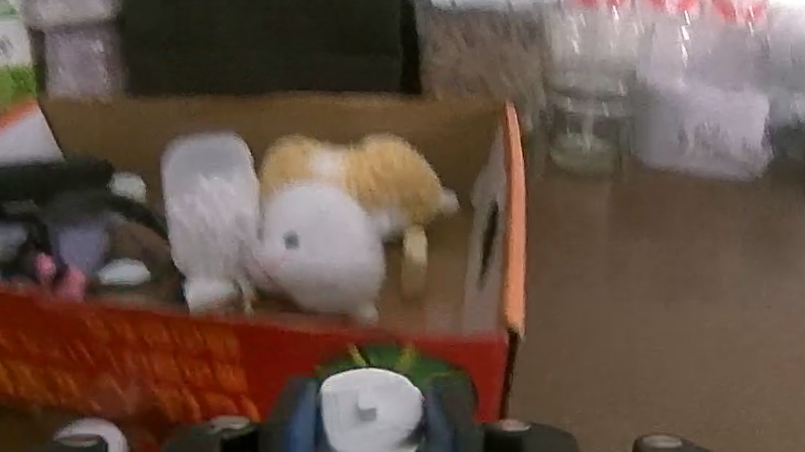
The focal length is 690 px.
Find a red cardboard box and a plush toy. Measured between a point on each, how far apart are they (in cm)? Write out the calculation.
Red cardboard box: at (154, 371), depth ≈ 23.7 cm
Plush toy: at (381, 169), depth ≈ 37.2 cm
Difference across the image ≈ 11.8 cm
Depth difference = 37.2 - 23.7 = 13.5 cm
Distance = √(difference across the image² + depth difference²) = √(11.8² + 13.5²) = 17.9 cm
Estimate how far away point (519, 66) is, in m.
0.527
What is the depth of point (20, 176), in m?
0.333
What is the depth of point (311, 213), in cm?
32.9
